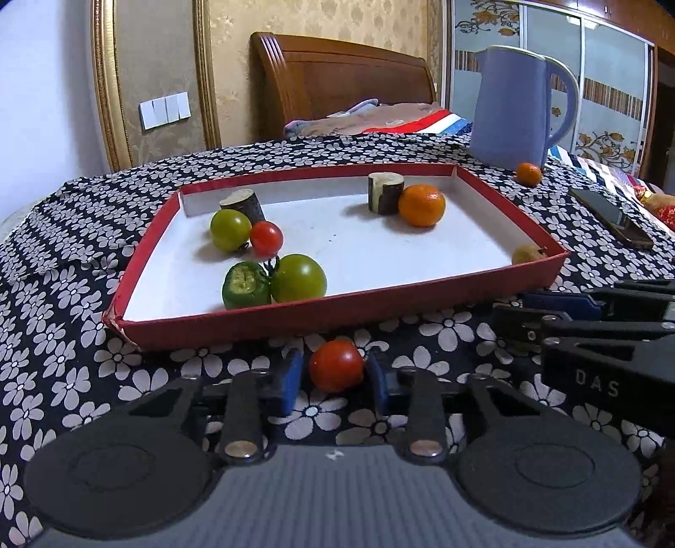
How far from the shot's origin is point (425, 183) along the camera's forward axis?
0.342 metres

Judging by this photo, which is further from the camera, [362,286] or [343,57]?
[343,57]

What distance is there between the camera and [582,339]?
94mm

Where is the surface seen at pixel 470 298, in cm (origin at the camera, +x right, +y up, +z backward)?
(9.1, -1.2, -19.7)

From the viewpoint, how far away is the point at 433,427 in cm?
6.8

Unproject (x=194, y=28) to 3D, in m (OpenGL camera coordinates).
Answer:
(-0.458, 0.830, -0.713)

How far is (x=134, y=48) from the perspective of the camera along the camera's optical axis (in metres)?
0.596

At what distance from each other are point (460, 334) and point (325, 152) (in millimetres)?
405

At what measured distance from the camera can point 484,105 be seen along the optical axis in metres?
0.460

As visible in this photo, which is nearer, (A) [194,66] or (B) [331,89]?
(A) [194,66]

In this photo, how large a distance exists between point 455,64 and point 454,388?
3771 millimetres

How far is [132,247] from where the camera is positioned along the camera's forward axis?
24.9 cm

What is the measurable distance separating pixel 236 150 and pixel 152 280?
430 mm

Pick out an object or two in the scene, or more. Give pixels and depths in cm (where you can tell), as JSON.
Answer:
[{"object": "red tray", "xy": [236, 327], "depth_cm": 16.6}, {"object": "small orange", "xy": [528, 174], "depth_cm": 40.1}, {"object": "dark phone", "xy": [612, 217]}, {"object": "small red tomato", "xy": [266, 238], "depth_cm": 23.9}, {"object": "blue kettle", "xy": [513, 106], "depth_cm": 41.9}, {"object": "bed headboard", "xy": [342, 80], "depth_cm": 132.6}]

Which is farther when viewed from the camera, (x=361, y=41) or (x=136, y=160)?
(x=361, y=41)

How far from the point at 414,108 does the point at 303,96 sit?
0.771 m

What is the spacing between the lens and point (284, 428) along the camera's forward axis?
0.447 ft

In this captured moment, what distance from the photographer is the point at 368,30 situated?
57.66 inches
